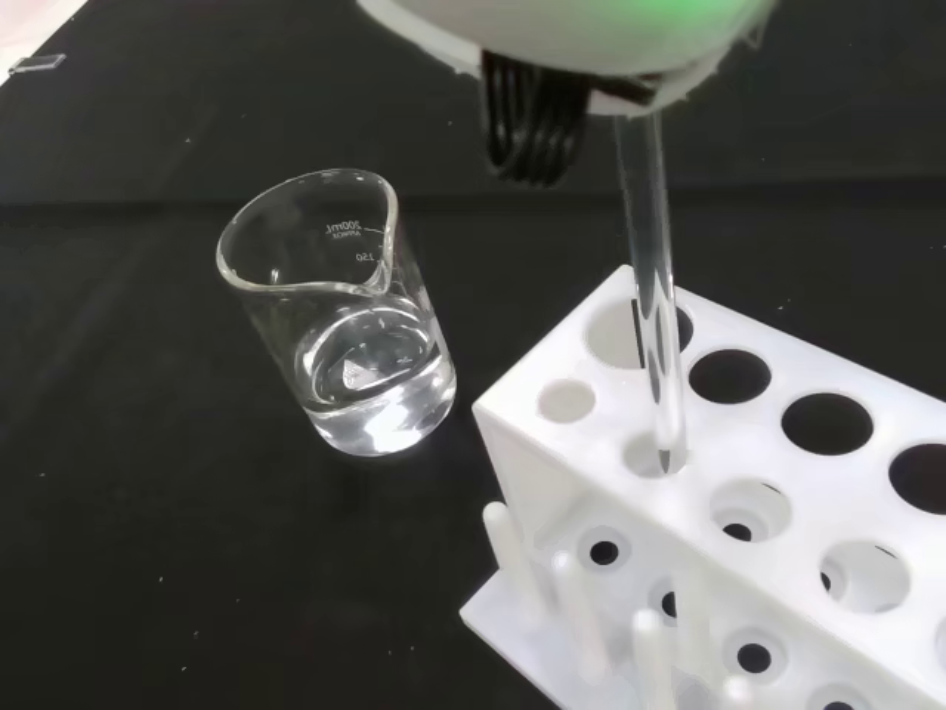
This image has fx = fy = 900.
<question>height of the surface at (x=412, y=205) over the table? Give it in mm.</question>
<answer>0 mm</answer>
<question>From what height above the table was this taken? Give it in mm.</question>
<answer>282 mm</answer>
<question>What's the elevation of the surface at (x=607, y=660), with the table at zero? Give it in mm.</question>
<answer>17 mm</answer>
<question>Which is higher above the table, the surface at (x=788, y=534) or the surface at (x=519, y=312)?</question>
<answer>the surface at (x=788, y=534)</answer>
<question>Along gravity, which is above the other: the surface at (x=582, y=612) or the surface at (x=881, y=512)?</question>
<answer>the surface at (x=881, y=512)</answer>
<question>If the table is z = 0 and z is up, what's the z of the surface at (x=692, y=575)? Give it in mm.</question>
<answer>73 mm</answer>
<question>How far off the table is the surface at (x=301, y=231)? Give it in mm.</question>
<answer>78 mm</answer>
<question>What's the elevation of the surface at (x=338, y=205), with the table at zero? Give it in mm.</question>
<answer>83 mm</answer>
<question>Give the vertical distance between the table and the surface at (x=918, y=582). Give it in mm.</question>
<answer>90 mm</answer>
